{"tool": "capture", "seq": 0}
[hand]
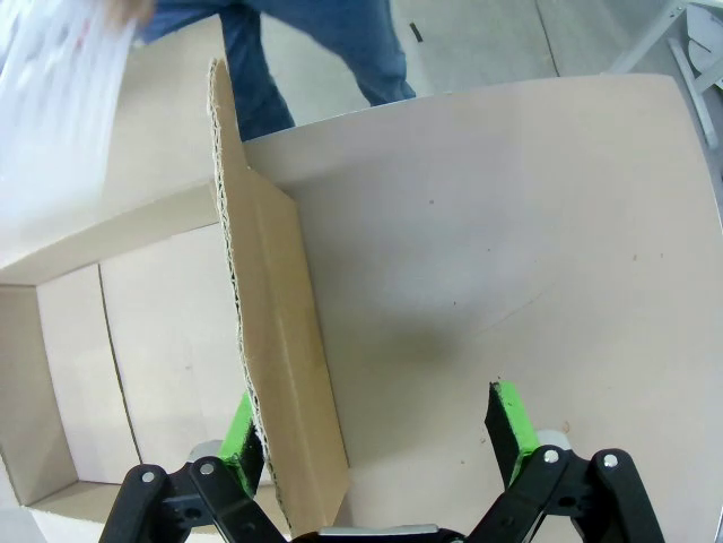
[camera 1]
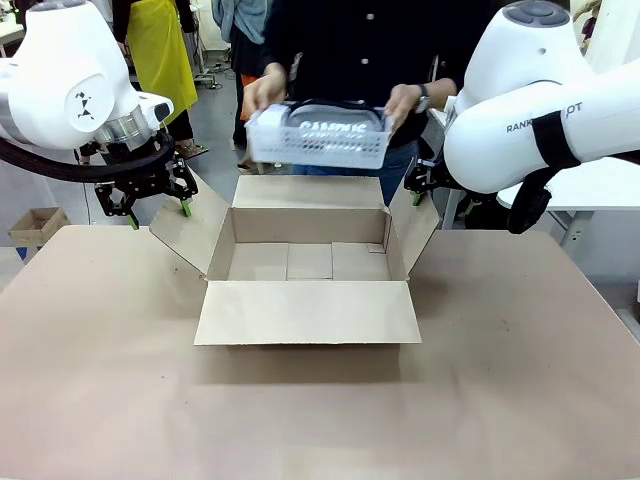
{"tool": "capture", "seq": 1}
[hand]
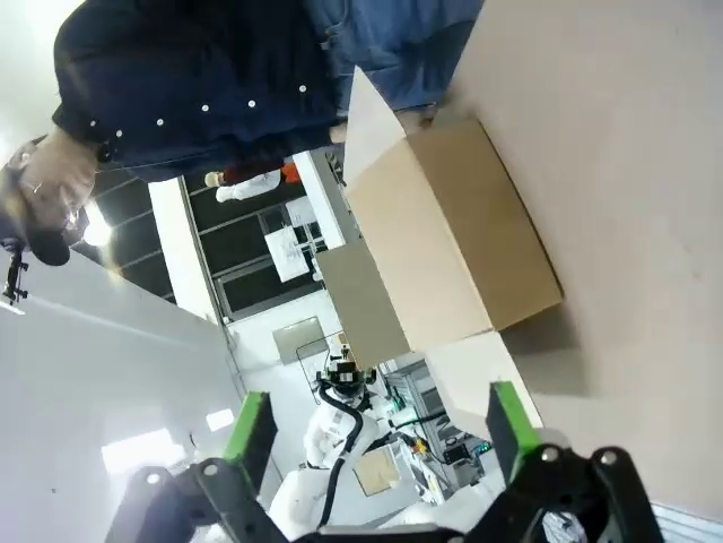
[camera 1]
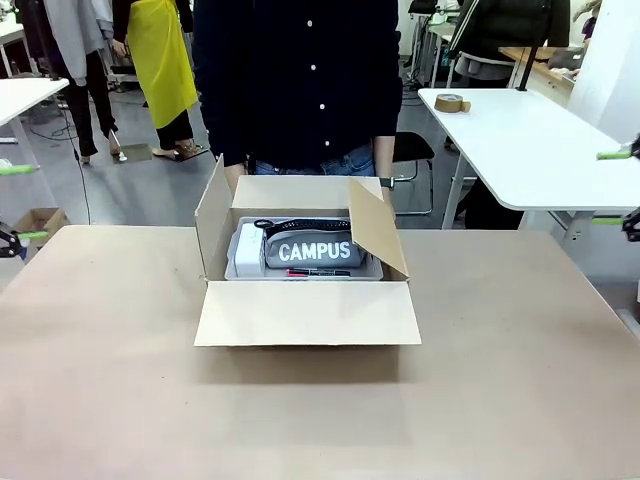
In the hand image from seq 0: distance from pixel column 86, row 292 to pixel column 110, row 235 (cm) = 12.1
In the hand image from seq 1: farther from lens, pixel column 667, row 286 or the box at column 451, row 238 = box at column 451, row 238
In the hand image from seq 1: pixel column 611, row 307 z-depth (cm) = 36.3
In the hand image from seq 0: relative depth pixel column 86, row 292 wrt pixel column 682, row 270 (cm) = 7.2
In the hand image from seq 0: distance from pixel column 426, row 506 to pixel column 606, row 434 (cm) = 17.5
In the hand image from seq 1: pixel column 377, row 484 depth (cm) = 297.4
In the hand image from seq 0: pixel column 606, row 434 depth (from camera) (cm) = 30.4
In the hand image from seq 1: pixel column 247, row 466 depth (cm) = 10.6
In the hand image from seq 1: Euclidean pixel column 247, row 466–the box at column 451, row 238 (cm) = 36.7
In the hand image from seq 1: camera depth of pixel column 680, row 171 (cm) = 23.2
